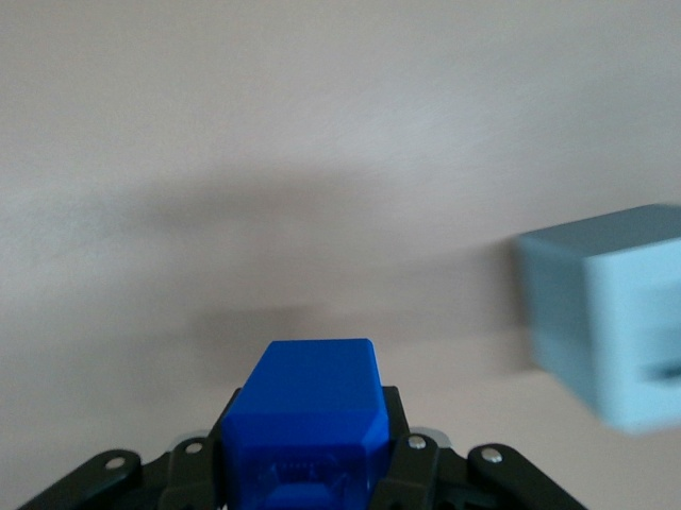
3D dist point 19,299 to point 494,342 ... 31 cm.
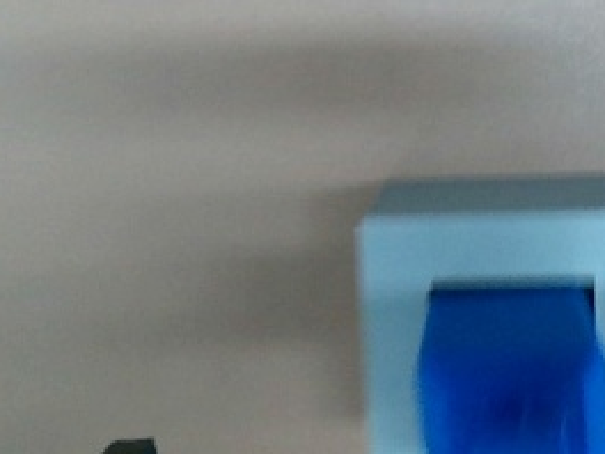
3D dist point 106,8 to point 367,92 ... 11 cm.
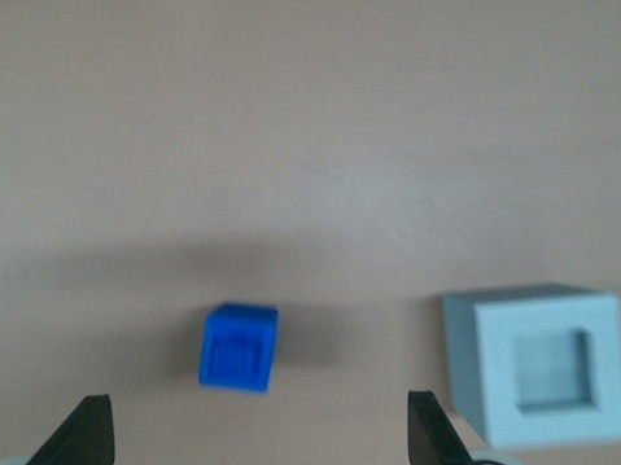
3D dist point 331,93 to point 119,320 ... 25 cm.
